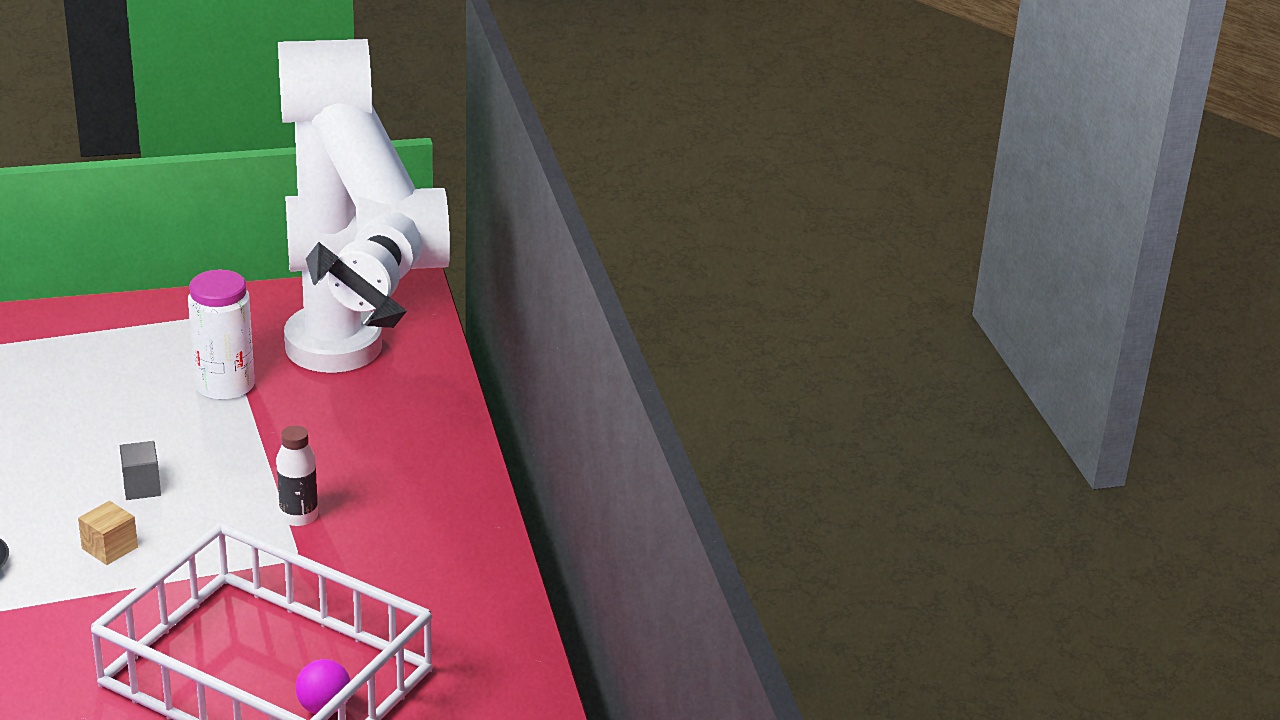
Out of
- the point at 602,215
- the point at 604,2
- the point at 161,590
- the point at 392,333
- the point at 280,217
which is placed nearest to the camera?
the point at 161,590

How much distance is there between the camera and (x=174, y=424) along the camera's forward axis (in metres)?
2.611

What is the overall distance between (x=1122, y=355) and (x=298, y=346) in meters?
1.713

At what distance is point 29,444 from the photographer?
2.563 meters

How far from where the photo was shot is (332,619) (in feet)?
7.549

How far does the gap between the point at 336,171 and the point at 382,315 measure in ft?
0.904

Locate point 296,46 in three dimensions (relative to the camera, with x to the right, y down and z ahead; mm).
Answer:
(-396, -361, 2462)

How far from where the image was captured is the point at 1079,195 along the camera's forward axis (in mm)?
3928

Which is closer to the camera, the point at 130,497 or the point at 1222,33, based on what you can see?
the point at 130,497

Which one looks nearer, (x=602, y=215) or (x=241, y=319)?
(x=241, y=319)

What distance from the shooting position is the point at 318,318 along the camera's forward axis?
2.705 meters

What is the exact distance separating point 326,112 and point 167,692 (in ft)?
2.305

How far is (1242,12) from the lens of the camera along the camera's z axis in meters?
5.201

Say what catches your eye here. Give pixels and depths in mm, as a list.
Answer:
- block (140, 470): 2461 mm
- cube (108, 532): 2361 mm

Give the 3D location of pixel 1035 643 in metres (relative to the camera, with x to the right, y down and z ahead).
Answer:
(0.670, 0.480, 3.619)

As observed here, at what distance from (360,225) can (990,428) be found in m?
1.982

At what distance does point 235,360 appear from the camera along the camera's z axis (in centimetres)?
262.7

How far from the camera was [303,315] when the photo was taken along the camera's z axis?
2.768 metres
